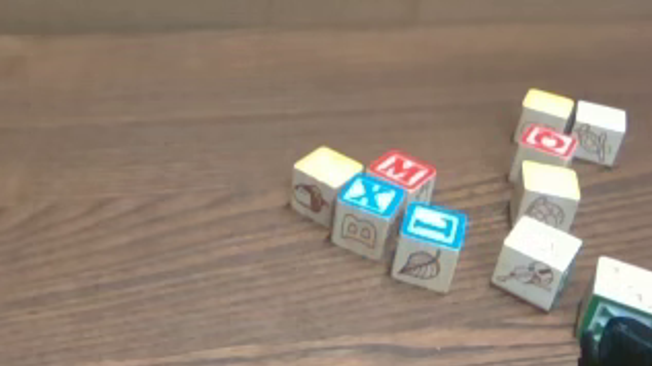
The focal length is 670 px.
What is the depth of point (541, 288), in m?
0.33
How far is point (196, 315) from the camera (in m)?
0.32
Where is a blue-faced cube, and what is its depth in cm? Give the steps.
Pixel: (432, 229)
Edges: (419, 287), (439, 209)
Span in pixels = sqrt((439 - 419)^2 + (287 - 209)^2) = 81 px
True span: about 4.1 cm
Depth = focal length * true span / span in pixels = 670 * 4.1 / 81 = 33.9 cm
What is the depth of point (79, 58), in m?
0.56
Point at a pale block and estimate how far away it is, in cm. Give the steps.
Pixel: (539, 251)
Edges: (519, 295), (552, 229)
Span in pixels = sqrt((552 - 519)^2 + (295 - 229)^2) = 74 px
True span: about 3.7 cm
Depth = focal length * true span / span in pixels = 670 * 3.7 / 74 = 33.5 cm
